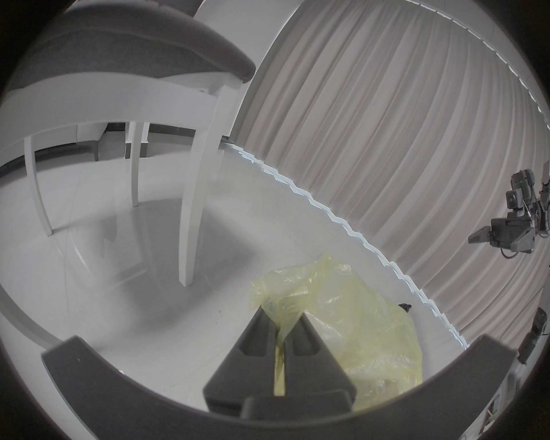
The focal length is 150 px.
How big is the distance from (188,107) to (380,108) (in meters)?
1.408

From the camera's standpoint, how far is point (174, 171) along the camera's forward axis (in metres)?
0.710

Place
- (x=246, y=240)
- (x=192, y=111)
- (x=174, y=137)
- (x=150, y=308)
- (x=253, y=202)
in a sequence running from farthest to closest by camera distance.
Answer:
(x=174, y=137) → (x=253, y=202) → (x=246, y=240) → (x=150, y=308) → (x=192, y=111)

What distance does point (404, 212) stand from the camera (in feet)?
2.931

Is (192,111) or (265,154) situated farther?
(265,154)

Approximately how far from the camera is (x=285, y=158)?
1371 millimetres

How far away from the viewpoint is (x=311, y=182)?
1.333m

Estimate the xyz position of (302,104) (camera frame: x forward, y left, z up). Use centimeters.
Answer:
(117.9, -25.7, 110.6)

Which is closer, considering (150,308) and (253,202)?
(150,308)

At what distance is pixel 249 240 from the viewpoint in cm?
56.5

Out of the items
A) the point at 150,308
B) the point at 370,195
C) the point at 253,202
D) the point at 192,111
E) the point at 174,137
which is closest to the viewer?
the point at 192,111

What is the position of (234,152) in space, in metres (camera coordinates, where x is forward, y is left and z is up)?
(1.572, 0.463, 0.782)

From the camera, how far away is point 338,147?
3.674 ft

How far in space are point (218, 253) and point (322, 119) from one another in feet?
4.524

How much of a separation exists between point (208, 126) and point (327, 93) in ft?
4.776

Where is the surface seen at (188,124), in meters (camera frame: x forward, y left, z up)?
(0.124, 0.090, 0.100)

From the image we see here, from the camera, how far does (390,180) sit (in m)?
0.906

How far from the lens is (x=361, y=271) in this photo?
74.5cm

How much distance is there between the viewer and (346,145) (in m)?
1.045

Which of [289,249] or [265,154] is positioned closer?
[289,249]

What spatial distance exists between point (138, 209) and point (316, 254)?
2.508ft

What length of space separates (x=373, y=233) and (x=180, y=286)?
1274mm

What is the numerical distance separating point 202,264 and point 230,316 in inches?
6.58
